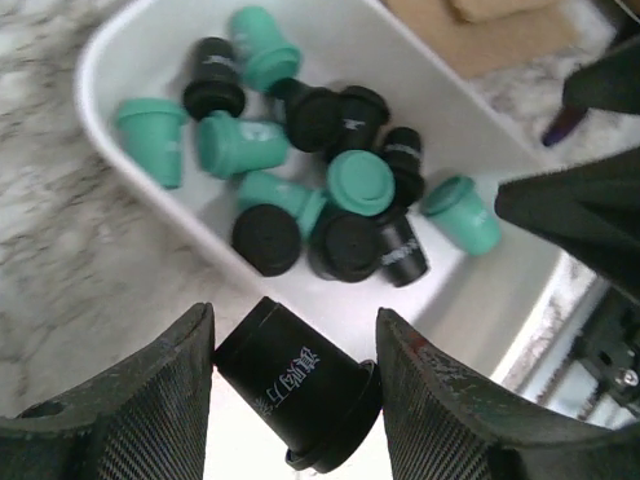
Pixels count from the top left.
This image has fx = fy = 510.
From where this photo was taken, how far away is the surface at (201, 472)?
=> 11.5 cm
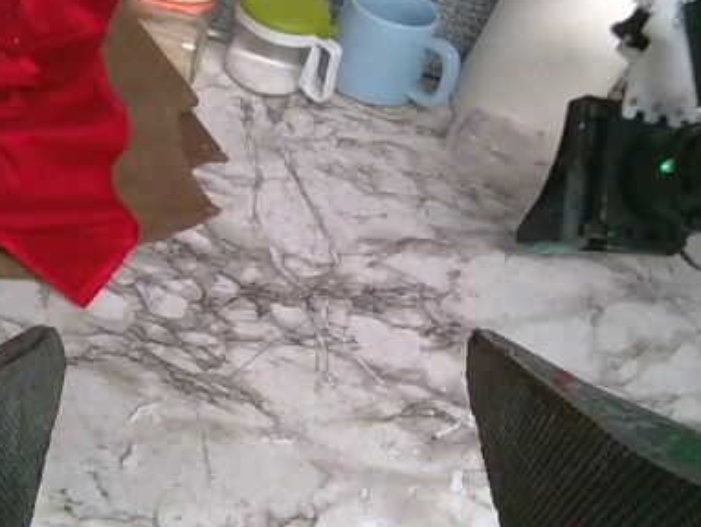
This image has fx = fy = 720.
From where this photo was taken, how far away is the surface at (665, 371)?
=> 60.7 cm
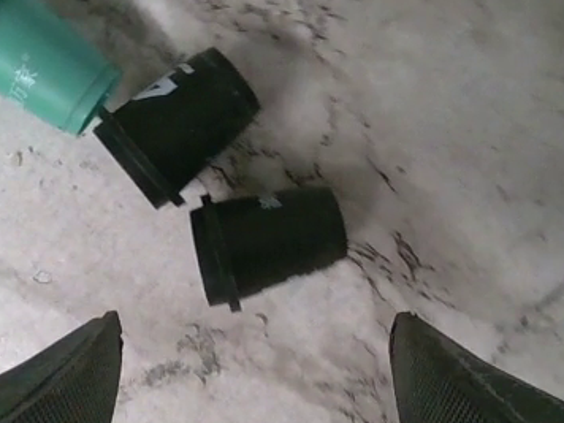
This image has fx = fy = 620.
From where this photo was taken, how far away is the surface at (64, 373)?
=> 10.4 cm
